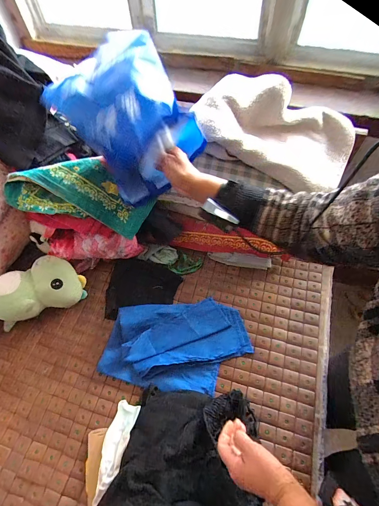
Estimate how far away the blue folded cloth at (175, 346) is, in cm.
66.9
